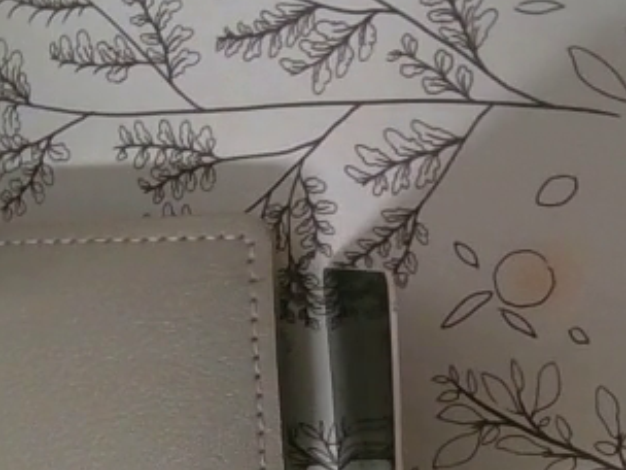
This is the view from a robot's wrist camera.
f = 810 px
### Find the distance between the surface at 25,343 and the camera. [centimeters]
13.5 centimetres.

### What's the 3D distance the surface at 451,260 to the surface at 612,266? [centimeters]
2.4 centimetres.

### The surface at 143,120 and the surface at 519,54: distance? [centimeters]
6.3 centimetres.

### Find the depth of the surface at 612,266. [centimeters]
11.5 centimetres.

